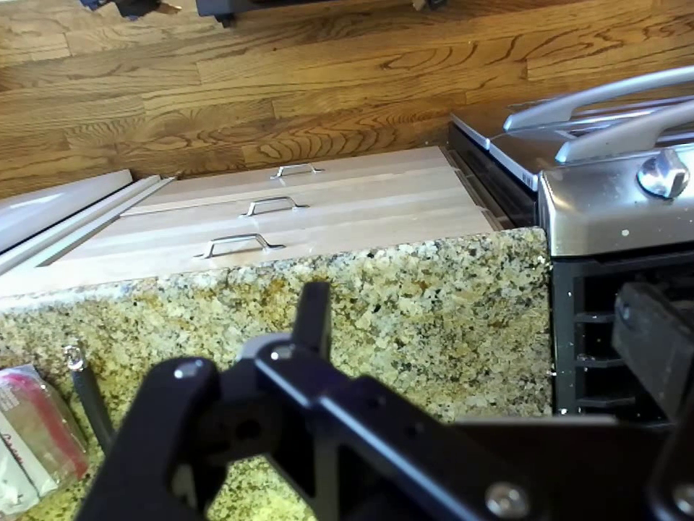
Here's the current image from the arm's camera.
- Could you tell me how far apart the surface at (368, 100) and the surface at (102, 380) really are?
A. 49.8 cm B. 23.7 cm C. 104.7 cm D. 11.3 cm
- C. 104.7 cm
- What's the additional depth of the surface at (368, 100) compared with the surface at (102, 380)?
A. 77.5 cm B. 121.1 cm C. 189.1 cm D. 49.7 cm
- A. 77.5 cm
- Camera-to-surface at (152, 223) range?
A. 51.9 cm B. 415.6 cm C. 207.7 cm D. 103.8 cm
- D. 103.8 cm
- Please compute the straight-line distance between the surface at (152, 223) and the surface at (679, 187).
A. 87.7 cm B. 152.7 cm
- A. 87.7 cm
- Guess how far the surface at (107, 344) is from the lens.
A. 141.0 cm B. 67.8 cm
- B. 67.8 cm
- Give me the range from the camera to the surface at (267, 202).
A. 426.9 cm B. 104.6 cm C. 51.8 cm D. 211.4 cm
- B. 104.6 cm
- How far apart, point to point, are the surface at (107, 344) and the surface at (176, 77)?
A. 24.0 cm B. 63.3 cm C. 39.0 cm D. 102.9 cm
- D. 102.9 cm
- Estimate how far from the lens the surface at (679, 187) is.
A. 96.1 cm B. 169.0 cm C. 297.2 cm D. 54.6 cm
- D. 54.6 cm
